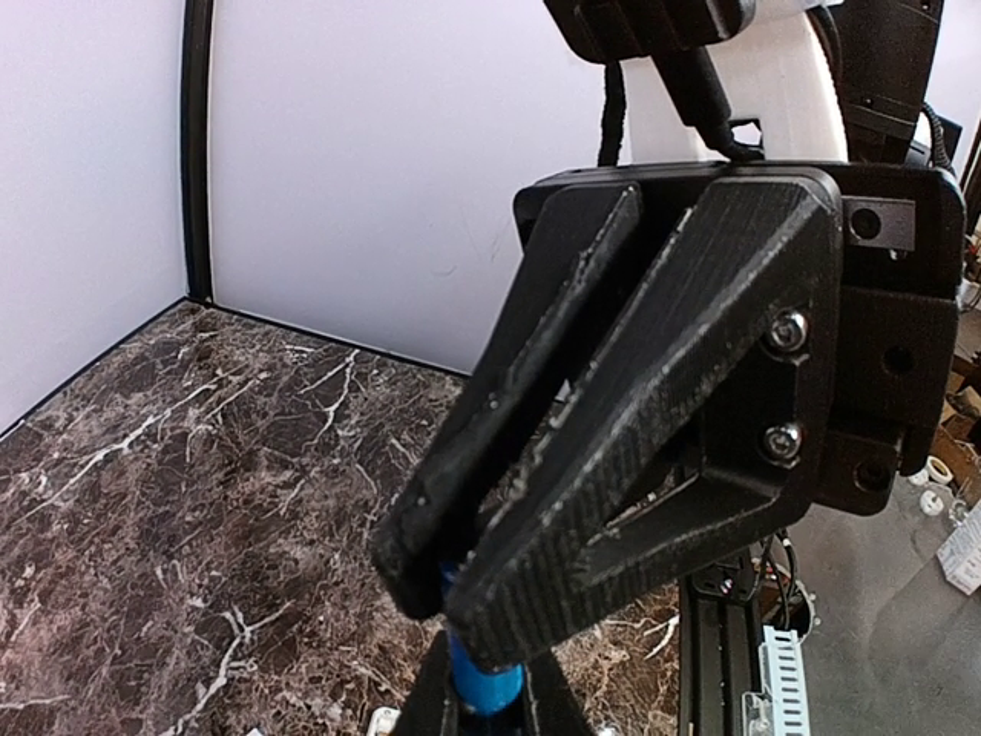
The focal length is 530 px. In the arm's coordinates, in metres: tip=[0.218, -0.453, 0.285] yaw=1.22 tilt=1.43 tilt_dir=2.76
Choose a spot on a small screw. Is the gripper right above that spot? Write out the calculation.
Small screw: pixel (788, 330)
Going straight down, the gripper lands at: (490, 648)
Gap right in the image ≈ 0.037 m
Gap up in the image ≈ 0.016 m
Image right, in the arm's axes = (cos(yaw), sin(yaw)) = (cos(1.22), sin(1.22)) = (0.344, 0.939)
Image up, in the arm's axes = (-sin(yaw), cos(yaw)) = (-0.939, 0.344)
Move = gap right * image right + gap up * image up = 0.037 * (0.344, 0.939) + 0.016 * (-0.939, 0.344) = (-0.002, 0.040) m
Goal = tip + move = (0.218, -0.453) + (-0.002, 0.040) = (0.216, -0.413) m
Distance to move = sqrt((-0.002)^2 + 0.040^2) = 0.040 m
Lined up (within 0.02 m)? 0.040 >= 0.02, so no
